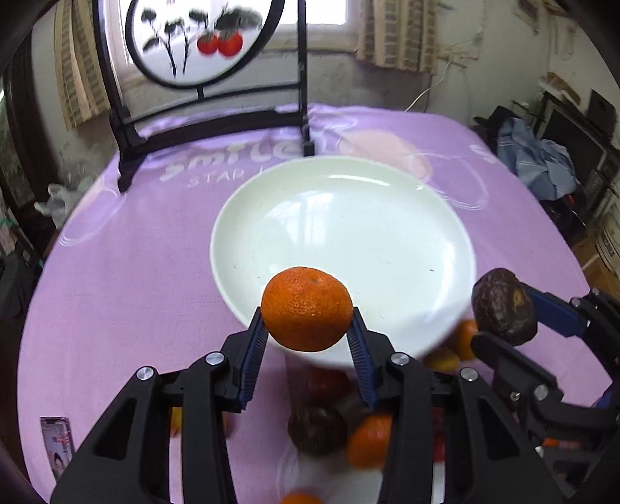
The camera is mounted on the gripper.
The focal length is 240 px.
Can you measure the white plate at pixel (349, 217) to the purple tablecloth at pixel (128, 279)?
About 26.3 centimetres.
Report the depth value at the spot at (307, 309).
About 9.9 centimetres.
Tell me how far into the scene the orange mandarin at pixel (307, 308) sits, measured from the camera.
About 9.9 centimetres.
